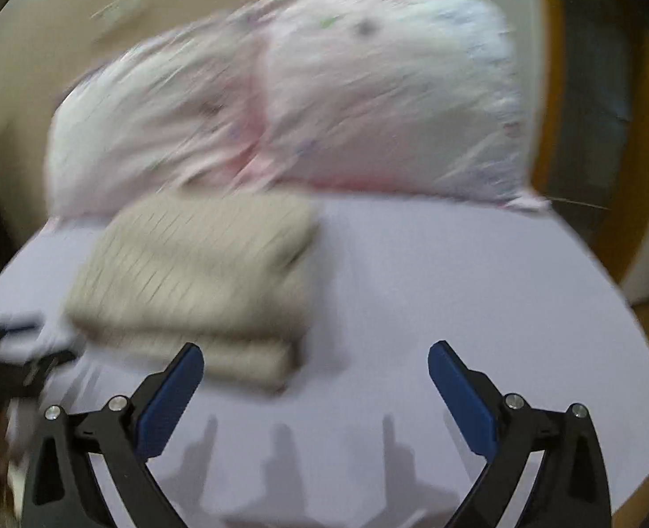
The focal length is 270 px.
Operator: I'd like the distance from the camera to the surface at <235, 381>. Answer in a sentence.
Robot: The camera sees the surface at <235, 381> at a depth of 17.1 centimetres.
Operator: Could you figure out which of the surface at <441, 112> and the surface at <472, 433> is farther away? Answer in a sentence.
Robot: Of the pair the surface at <441, 112> and the surface at <472, 433>, the one farther out is the surface at <441, 112>.
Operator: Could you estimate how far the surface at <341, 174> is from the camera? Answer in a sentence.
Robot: The surface at <341, 174> sits 37.2 centimetres from the camera.
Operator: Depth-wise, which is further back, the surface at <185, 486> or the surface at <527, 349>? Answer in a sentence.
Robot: As for the surface at <185, 486> and the surface at <527, 349>, the farther away is the surface at <527, 349>.
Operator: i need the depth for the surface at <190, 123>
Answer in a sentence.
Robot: The distance between the camera and the surface at <190, 123> comes out to 34.6 centimetres.
